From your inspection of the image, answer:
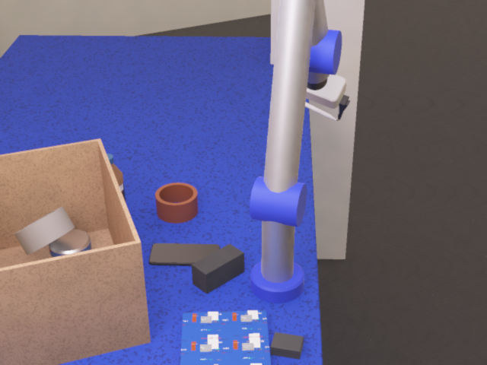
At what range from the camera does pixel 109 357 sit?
1329 millimetres

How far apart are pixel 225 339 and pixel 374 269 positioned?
4.998 ft

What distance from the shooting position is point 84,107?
217.7cm

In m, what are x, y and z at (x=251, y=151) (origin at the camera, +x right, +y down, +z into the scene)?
(0.020, -0.079, 1.949)

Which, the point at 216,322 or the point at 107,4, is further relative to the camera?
the point at 107,4

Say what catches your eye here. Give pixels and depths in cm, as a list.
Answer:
- can (70, 243): 155.3 cm
- phone (179, 253): 157.0 cm

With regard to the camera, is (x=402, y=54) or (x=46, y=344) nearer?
(x=46, y=344)

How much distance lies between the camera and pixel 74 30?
4641 millimetres

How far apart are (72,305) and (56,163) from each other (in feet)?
1.243

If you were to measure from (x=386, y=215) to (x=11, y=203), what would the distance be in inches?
72.96

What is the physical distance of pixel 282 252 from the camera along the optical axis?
55.44 inches

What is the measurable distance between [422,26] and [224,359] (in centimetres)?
401.0

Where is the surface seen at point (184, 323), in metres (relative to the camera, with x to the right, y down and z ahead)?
(-0.107, 0.255, 1.379)

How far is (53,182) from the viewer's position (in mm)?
1559

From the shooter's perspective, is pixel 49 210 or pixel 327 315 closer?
pixel 49 210

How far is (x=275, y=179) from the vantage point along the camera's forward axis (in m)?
1.343

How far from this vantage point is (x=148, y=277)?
151.6 cm

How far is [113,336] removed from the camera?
1.326 m
